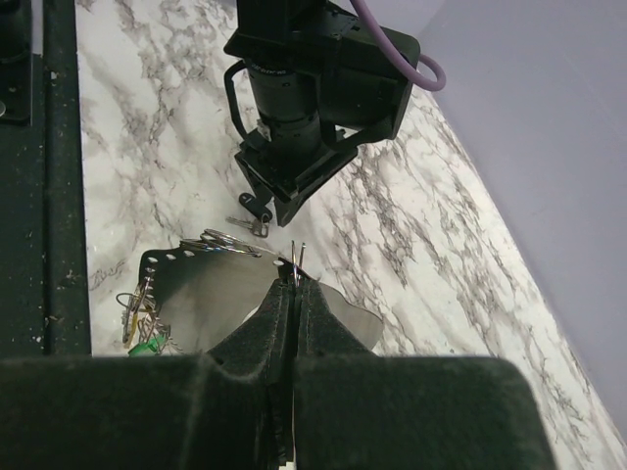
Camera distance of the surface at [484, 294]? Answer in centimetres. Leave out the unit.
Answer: 60.8
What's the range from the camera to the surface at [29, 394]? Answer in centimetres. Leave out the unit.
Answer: 3.1
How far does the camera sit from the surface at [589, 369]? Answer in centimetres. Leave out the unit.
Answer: 64.1
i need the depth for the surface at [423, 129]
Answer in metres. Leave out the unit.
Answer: 0.777
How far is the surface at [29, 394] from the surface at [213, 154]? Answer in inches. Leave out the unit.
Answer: 18.9
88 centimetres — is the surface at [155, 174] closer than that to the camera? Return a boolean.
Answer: True
